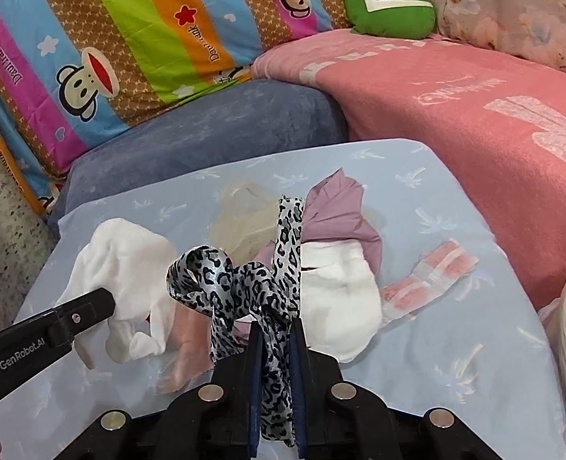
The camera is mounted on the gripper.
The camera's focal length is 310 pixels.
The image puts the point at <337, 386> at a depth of 7.6 centimetres.
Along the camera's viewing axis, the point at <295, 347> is 9.8 centimetres out.
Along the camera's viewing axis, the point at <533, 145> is 31.9 centimetres out.
